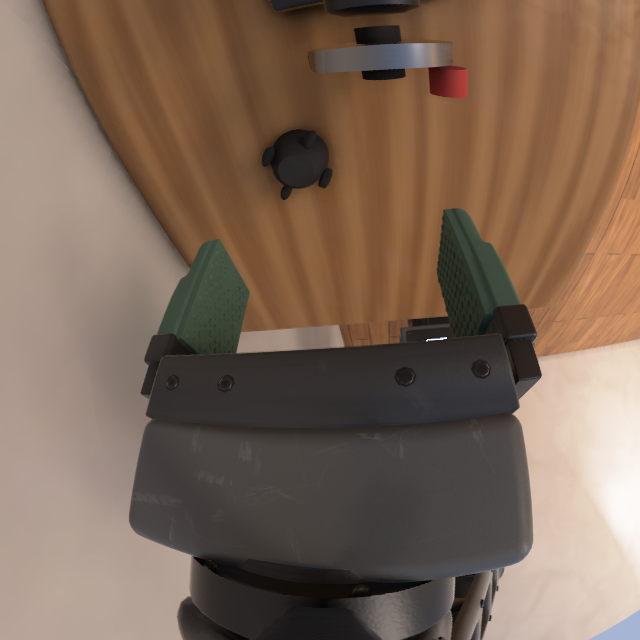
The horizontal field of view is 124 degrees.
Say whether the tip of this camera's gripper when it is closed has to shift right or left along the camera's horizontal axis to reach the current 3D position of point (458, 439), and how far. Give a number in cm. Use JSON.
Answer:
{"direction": "right", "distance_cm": 2.1}

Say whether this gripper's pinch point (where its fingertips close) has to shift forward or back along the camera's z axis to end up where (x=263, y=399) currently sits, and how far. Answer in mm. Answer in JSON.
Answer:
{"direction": "back", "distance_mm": 62}

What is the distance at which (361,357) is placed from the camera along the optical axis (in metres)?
0.067

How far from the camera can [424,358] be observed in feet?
0.208

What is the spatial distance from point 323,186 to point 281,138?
0.060 m

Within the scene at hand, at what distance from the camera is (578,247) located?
30.2 cm

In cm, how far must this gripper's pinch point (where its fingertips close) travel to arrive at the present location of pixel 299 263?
25.6

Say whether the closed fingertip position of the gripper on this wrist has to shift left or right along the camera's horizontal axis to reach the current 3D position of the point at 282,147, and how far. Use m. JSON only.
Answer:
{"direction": "left", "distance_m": 0.038}

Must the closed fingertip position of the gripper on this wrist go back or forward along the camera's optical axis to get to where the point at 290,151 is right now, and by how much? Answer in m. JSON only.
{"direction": "forward", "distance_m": 0.092}

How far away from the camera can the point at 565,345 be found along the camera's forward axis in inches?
84.80

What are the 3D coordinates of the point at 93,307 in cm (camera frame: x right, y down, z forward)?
(-21.7, -1.2, 22.4)

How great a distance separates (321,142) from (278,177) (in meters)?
0.051

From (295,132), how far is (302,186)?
52 millimetres

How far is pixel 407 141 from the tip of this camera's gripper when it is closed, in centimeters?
19.0

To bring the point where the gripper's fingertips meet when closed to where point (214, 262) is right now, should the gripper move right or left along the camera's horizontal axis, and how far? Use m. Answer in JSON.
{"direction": "left", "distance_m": 0.050}

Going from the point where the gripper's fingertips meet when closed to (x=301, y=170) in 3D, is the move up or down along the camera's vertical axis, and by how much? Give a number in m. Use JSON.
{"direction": "up", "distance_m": 0.100}

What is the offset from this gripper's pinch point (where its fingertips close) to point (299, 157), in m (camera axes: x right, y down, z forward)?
(-0.023, -0.107, 0.094)

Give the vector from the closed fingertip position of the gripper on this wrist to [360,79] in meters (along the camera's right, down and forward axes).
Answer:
(0.028, -0.172, 0.060)

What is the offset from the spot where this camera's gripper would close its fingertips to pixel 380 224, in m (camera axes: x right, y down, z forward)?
(0.063, -0.079, 0.191)

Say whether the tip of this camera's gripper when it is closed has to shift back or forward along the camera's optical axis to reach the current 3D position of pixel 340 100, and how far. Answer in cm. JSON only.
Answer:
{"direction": "forward", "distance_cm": 7.8}
